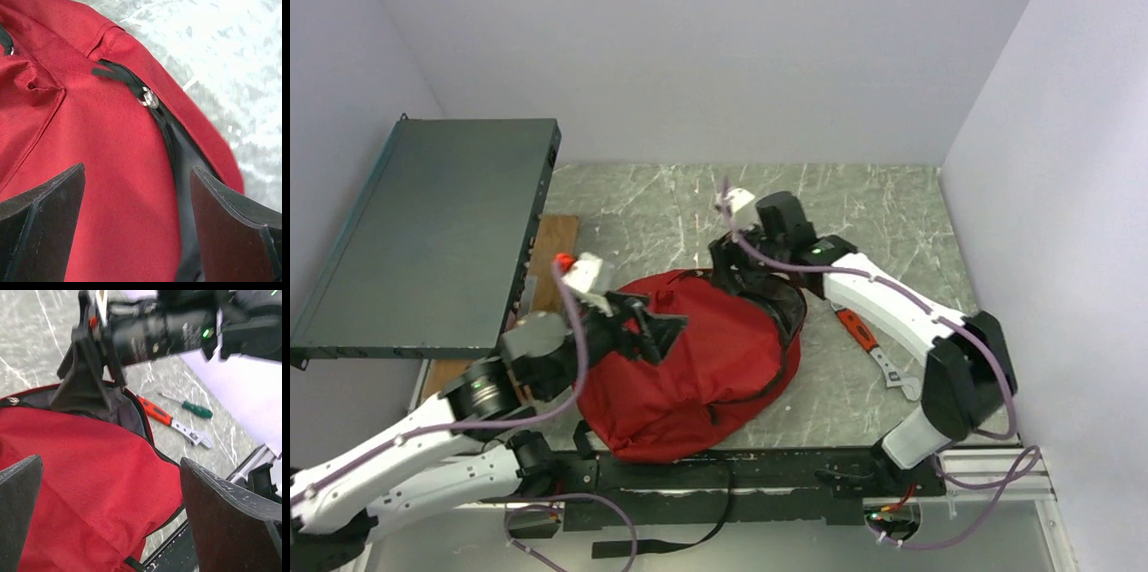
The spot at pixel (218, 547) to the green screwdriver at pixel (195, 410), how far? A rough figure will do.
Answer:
About 0.62 metres.
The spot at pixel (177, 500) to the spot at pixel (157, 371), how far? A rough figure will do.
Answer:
About 0.47 metres.
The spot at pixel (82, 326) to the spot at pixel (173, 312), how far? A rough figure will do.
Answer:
About 0.09 metres.
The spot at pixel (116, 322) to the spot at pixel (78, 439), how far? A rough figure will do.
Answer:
About 0.17 metres.
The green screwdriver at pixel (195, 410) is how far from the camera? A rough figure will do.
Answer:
About 0.69 metres.
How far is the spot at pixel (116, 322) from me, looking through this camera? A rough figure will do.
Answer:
About 0.27 metres.
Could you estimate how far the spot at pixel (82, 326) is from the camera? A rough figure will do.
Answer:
About 0.23 metres.
